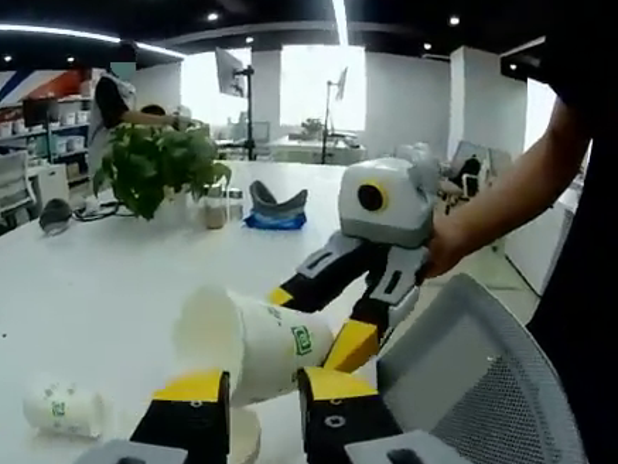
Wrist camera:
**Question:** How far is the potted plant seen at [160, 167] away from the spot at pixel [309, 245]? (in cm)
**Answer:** About 43.2 centimetres apart.

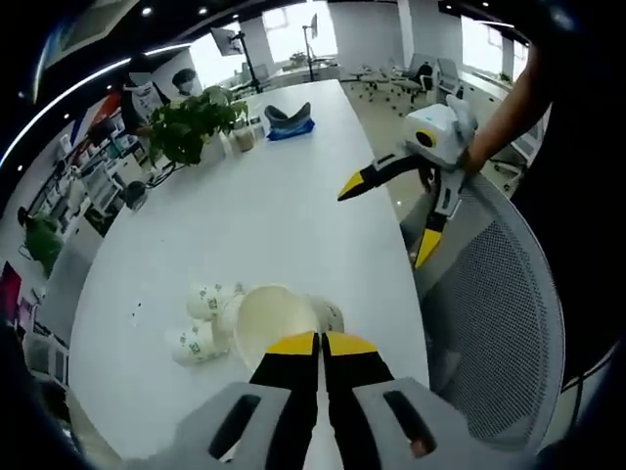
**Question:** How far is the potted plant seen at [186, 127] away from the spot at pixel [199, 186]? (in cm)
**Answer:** About 20.7 centimetres apart.

